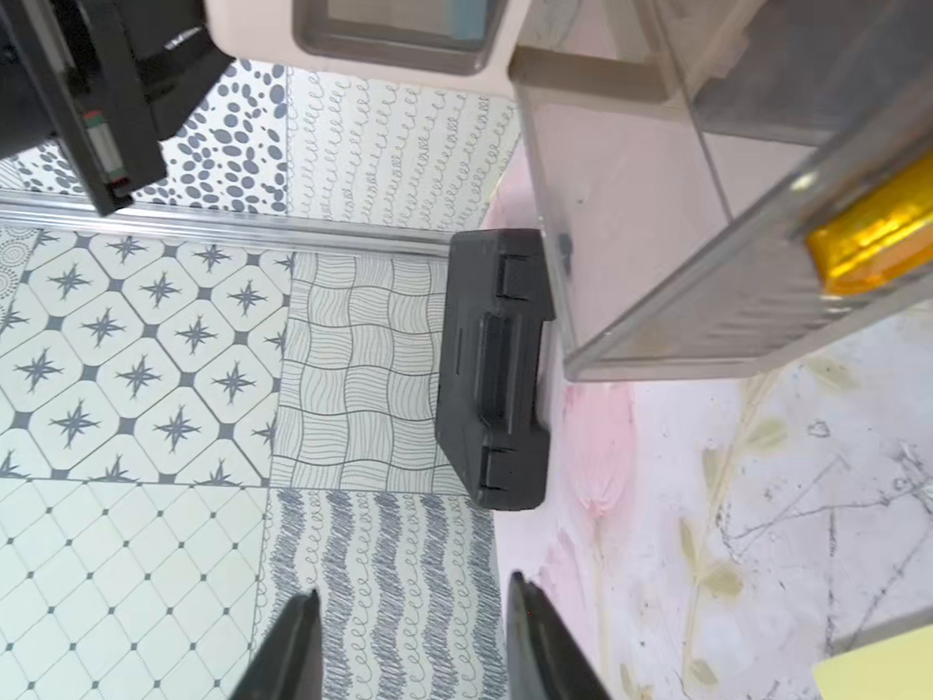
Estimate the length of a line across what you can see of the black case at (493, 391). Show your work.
Real span ≈ 22.3 cm
Endpoints: (489, 508), (500, 230)
Span in pixels = √((500 - 489)² + (508 - 230)²) = 278 px
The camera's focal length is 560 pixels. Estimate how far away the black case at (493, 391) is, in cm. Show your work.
Distance = focal length × real span / span in pixels = 560 × 22.3 / 278 = 44.9 cm
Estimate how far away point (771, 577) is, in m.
0.256
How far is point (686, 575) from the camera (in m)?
0.312
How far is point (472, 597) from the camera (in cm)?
62.4
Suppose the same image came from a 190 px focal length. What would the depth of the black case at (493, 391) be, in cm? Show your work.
Distance = focal length × real span / span in pixels = 190 × 22.3 / 278 = 15.2 cm
